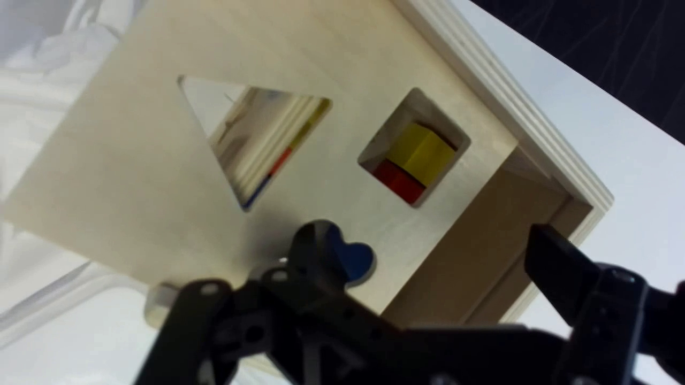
The distance between the lens and the white bag at pixel (48, 107) is 18.5 cm.
The distance between the lens and the surface at (116, 244) is 13.0 cm.
With the surface at (94, 115) set to zero depth, the surface at (662, 155) sits at 26.5 cm.
Of the two, the surface at (587, 158) and the surface at (614, 92), the farther is the surface at (614, 92).
The depth of the surface at (279, 185) is 14.3 cm.
Measured from the camera, the surface at (511, 138) is 16.7 cm away.
The real-world distance between the surface at (662, 155) and the white bag at pixel (48, 107) is approximately 48.9 cm.
